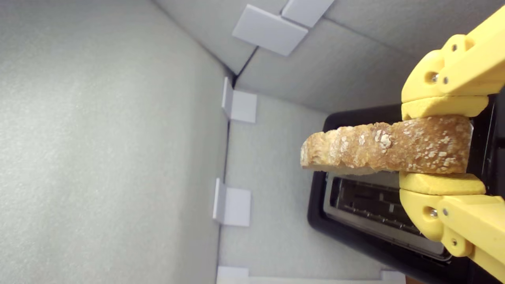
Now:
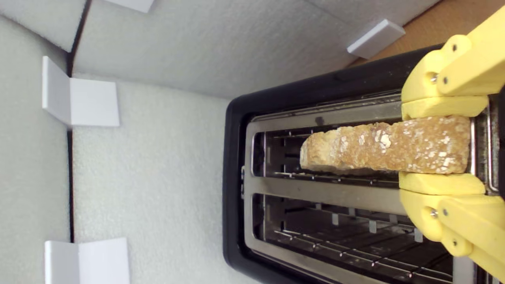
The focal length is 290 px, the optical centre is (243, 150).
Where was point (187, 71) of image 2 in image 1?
[303, 92]
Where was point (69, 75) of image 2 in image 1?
[233, 88]
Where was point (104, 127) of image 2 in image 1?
[247, 123]
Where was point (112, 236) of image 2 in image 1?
[243, 187]
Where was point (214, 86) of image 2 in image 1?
[320, 103]
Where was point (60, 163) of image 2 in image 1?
[224, 139]
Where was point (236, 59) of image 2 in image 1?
[341, 87]
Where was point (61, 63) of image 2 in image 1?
[230, 81]
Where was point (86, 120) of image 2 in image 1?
[238, 117]
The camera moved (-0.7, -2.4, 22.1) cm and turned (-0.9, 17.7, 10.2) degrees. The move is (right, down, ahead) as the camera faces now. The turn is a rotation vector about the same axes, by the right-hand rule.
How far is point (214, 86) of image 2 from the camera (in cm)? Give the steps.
Same point in image 1: (320, 103)
Lens distortion: small
Corrected for the turn = (320, 103) rotated by (0.9, -17.7, -10.2) degrees = (220, 95)
Shift in y = 95 - 86 = 9 px, too small to triangulate
Estimated depth ≈ 54.3 cm
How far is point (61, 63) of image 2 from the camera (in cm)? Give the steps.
Same point in image 1: (230, 81)
Lens distortion: small
Corrected for the turn = (230, 81) rotated by (0.9, -17.7, -10.2) degrees = (122, 83)
Shift in x = 122 - 61 = 61 px
Pixels from centre = 122 - 243 = -121 px
Depth = (focal length × move right - pixels from centre × move ahead) / shift = (290 × (-0.7) - (-121) × 22.1) / 61 = (-203 - (-2674.1)) / 61 = 2471.1 / 61 = 40.5 cm
